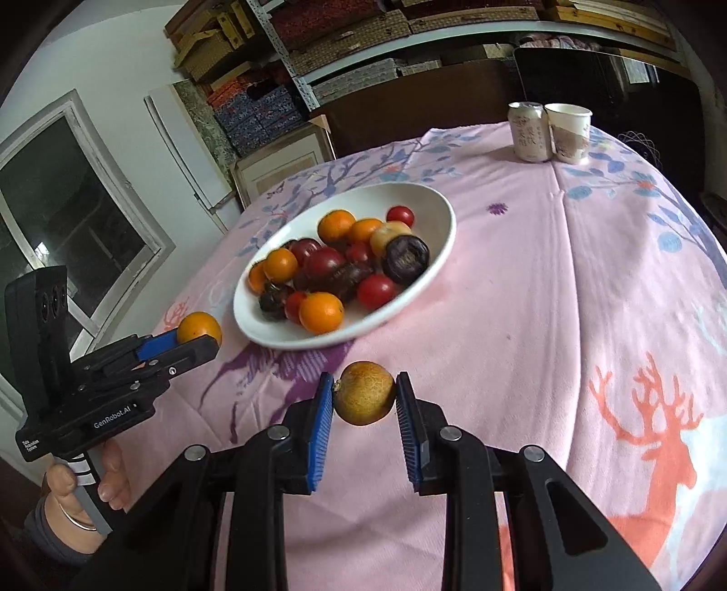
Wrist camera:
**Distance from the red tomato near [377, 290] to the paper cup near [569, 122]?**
35.9 centimetres

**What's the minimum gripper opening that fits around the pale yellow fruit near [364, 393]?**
2.4 centimetres

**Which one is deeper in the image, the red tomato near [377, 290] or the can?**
the can

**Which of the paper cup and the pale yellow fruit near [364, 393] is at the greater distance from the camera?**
the paper cup

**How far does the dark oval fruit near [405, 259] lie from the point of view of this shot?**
22.5 centimetres

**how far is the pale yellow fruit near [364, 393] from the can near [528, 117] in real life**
41.6 centimetres

